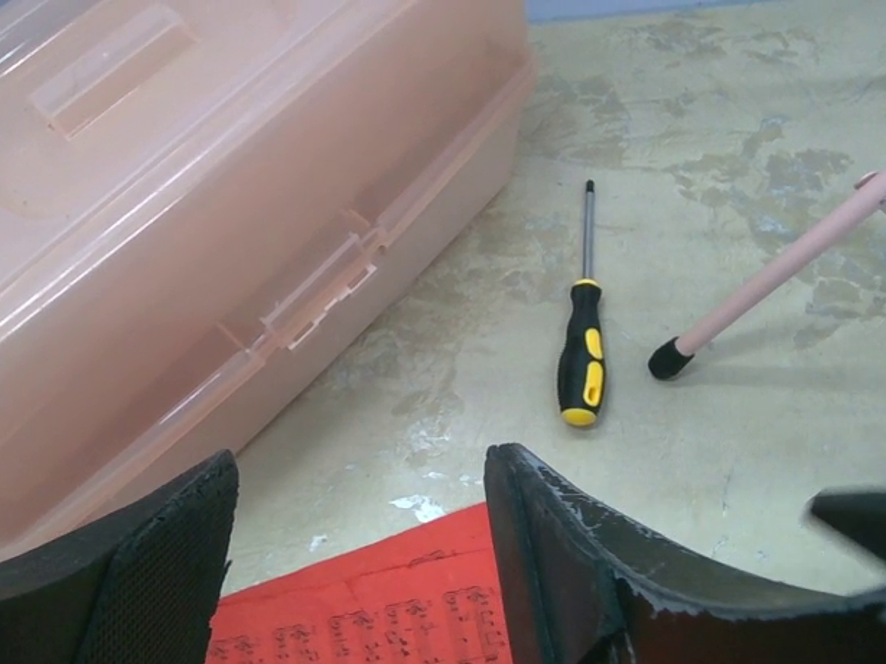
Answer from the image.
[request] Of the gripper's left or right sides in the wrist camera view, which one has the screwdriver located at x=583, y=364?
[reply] Right
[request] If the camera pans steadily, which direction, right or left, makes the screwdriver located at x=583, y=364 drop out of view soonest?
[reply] Left
